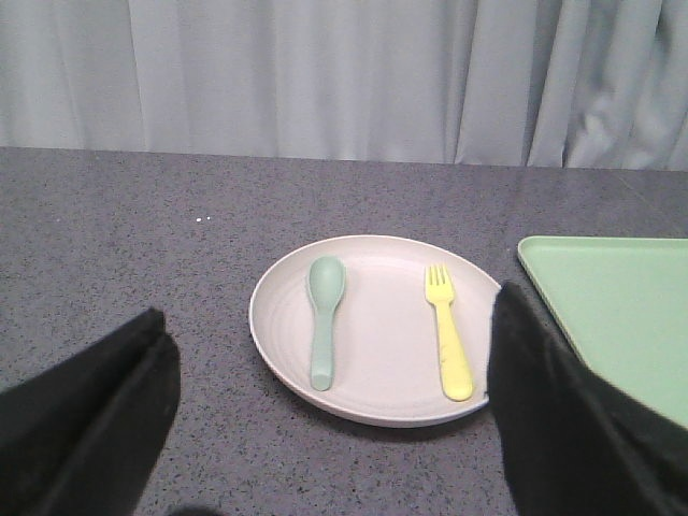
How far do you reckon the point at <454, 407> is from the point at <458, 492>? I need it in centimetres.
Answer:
6 cm.
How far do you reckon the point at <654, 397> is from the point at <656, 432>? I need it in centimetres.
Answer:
41 cm.
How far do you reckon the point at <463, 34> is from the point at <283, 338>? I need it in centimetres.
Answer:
46 cm.
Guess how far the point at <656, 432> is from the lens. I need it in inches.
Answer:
3 in.
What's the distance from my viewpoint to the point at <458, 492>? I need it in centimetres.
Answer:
34 cm.
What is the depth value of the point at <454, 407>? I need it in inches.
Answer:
15 in.
